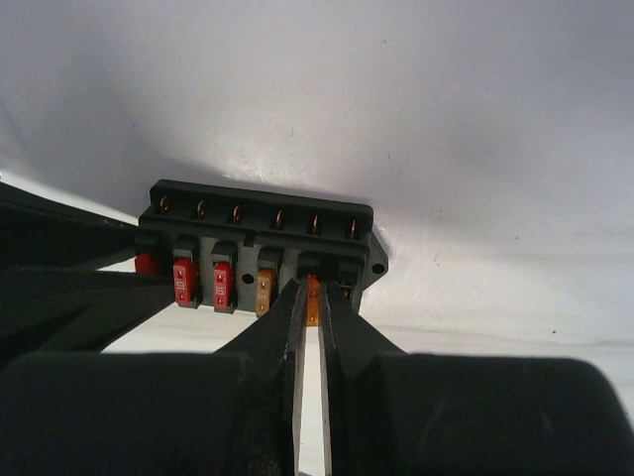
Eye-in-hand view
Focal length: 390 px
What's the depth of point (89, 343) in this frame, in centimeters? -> Point (89, 343) sits about 13.2 cm away.
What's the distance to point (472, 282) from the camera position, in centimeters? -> 17.5 cm.
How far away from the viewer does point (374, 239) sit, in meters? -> Roughly 0.166 m from the viewpoint.
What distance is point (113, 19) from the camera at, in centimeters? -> Somewhere near 13.3 cm.
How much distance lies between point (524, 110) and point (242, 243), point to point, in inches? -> 4.4 in or so.
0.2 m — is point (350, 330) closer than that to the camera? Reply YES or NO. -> YES
